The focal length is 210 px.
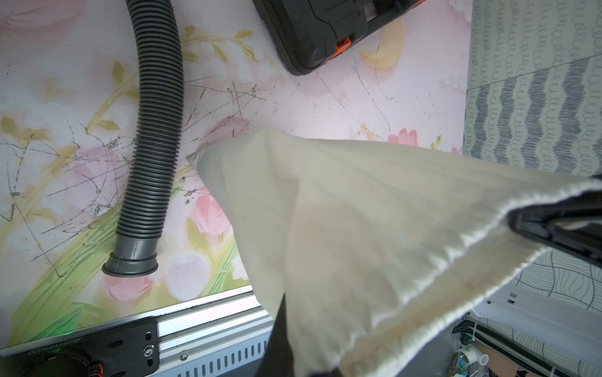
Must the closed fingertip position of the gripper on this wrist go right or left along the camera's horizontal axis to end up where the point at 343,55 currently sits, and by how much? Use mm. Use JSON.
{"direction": "right", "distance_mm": 87}

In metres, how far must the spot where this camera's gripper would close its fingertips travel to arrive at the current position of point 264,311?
0.324

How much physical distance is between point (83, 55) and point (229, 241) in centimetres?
27.9

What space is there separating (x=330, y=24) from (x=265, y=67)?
111 millimetres

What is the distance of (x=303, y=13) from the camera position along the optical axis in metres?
0.274

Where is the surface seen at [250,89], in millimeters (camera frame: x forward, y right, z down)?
(330, -72, -137)

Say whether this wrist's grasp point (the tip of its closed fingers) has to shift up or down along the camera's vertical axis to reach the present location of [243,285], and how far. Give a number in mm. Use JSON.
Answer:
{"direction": "down", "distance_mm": 108}

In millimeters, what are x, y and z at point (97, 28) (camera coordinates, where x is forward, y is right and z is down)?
(246, -233, -170)

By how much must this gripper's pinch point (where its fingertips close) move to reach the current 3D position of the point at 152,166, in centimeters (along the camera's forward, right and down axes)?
(15.3, -17.1, -7.0)

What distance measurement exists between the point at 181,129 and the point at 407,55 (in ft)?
1.614

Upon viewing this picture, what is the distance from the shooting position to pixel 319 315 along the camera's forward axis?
0.258ft

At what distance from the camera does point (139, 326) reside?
284 millimetres

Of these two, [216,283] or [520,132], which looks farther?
[520,132]

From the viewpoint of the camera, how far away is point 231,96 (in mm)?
318

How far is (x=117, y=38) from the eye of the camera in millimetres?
255

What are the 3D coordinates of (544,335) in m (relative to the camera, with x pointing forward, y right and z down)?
(0.279, 0.327, 0.188)

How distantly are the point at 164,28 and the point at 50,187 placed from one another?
214 mm

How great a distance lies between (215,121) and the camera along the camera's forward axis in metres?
0.311

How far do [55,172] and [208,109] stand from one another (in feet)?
0.605

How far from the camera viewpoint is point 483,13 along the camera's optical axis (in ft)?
2.015

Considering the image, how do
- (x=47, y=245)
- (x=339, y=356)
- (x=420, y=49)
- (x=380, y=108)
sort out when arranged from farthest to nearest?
(x=420, y=49) > (x=380, y=108) > (x=47, y=245) > (x=339, y=356)

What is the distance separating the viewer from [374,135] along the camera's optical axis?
453 millimetres

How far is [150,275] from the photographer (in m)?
0.292

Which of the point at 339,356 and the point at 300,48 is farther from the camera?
the point at 300,48

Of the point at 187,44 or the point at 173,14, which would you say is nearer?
the point at 173,14

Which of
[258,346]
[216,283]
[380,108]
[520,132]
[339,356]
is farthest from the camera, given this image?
[520,132]

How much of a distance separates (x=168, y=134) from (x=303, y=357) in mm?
271
